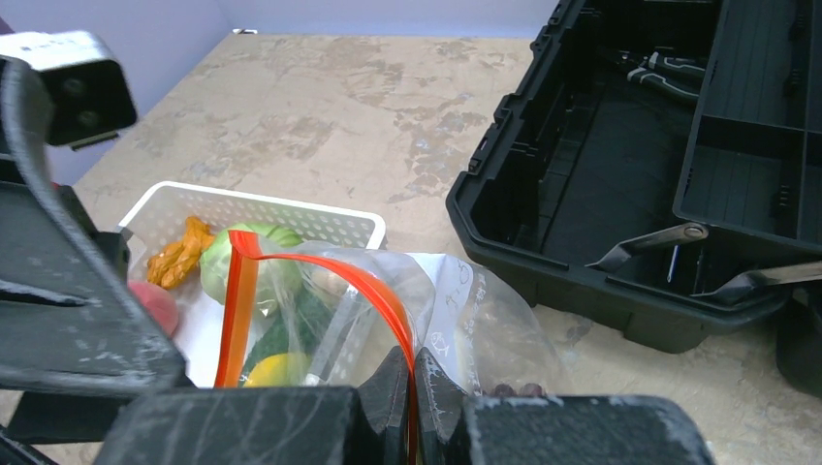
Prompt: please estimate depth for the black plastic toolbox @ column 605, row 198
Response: Estimated at 16.8 in.

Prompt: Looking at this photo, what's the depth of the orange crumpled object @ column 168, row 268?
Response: Estimated at 18.0 in.

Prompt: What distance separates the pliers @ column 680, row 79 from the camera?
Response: It's 19.1 in away.

